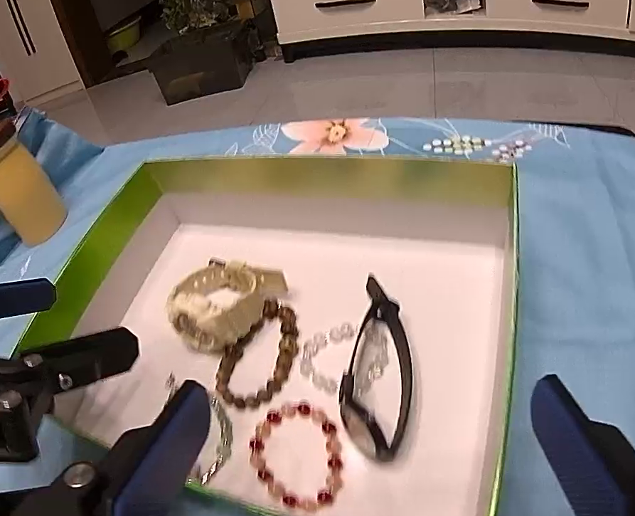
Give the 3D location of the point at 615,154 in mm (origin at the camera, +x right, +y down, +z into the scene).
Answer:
(275, -100, 332)

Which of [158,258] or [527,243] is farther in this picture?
[158,258]

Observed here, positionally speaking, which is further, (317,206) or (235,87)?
(235,87)

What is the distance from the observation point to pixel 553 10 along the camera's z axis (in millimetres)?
1304

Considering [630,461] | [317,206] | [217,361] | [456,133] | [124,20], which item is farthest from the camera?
[124,20]

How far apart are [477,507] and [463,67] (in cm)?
158.9

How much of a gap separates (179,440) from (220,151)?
0.399 meters

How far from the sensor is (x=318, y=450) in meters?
0.220

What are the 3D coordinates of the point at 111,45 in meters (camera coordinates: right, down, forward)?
(-1.506, -1.490, 2.609)

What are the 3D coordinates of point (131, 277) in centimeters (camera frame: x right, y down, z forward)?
(-14.8, 1.5, 32.5)

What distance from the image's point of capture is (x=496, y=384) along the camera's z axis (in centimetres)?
21.3

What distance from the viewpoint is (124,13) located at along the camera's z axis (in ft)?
8.812

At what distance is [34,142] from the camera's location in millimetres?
447

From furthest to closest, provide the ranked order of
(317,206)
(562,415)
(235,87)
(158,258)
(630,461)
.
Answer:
(235,87) > (158,258) > (317,206) > (562,415) > (630,461)

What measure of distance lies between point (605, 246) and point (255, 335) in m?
0.254

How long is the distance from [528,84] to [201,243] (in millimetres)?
1391

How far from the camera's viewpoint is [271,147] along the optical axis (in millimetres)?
439

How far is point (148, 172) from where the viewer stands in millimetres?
331

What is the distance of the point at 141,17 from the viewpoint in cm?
281.5

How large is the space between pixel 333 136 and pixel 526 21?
146.4cm

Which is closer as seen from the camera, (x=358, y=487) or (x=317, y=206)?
(x=358, y=487)

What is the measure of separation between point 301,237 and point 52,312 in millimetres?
190

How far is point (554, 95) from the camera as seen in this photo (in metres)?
1.245
